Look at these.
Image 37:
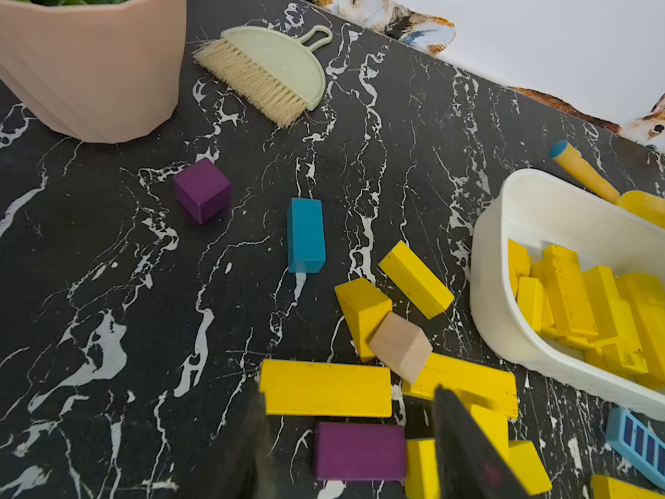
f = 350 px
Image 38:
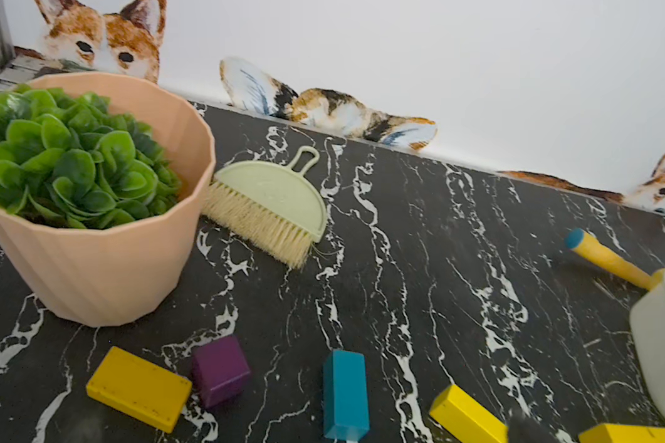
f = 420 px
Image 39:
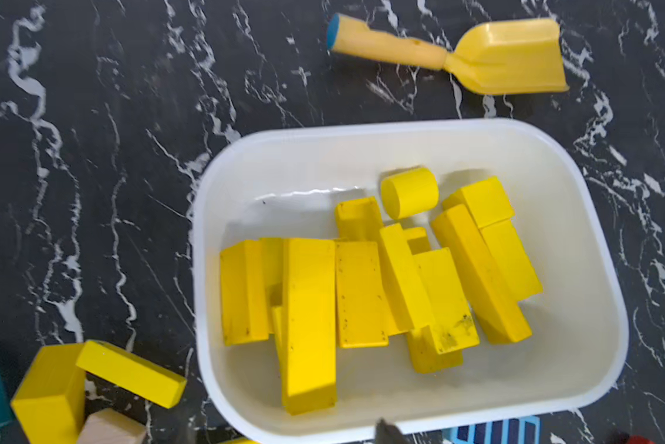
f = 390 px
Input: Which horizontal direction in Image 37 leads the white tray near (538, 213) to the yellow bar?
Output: left
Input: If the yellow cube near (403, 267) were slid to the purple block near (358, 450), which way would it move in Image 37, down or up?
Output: down
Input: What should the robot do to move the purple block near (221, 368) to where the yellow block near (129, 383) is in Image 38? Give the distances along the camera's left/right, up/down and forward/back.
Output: left: 58 mm, down: 7 mm, back: 6 mm
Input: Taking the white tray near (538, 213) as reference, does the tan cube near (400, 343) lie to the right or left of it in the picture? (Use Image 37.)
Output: left
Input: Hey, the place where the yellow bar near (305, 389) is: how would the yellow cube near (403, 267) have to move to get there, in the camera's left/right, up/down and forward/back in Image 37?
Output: left: 70 mm, down: 66 mm, back: 53 mm
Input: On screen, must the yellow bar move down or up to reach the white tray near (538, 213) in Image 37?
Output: up
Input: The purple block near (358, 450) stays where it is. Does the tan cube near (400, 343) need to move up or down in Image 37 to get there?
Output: down
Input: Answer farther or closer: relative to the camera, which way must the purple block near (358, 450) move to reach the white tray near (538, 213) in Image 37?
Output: farther
